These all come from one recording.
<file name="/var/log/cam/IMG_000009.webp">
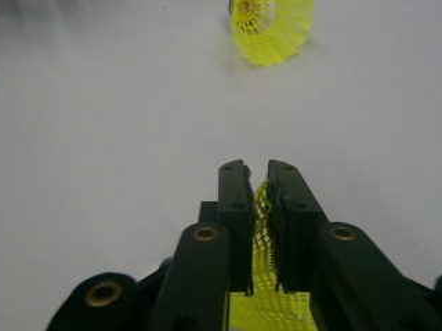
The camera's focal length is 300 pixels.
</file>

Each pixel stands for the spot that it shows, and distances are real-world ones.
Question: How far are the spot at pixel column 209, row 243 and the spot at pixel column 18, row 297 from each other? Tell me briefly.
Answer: Roughly 139 mm in a straight line.

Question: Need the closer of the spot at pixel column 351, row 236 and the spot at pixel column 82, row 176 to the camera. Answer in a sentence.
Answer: The spot at pixel column 351, row 236 is closest.

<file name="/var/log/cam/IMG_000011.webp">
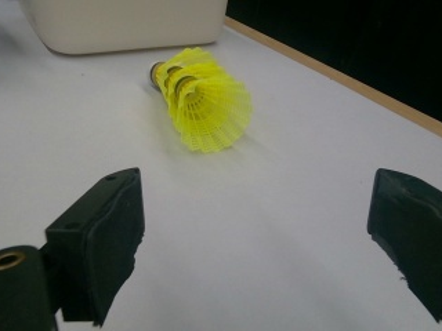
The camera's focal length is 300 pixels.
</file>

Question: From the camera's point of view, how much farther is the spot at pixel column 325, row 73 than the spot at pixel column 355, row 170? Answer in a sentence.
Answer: It's 213 mm deeper.

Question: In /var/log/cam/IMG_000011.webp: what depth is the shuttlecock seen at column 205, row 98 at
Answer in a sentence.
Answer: It's 254 mm away.

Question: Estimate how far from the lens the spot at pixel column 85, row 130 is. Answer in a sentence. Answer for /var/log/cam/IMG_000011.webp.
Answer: I'd say 253 mm.

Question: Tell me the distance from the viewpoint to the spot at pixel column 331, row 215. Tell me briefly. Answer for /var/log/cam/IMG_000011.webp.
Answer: About 217 mm from the camera.

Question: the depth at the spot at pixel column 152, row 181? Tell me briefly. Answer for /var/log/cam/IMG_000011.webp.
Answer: Roughly 219 mm.

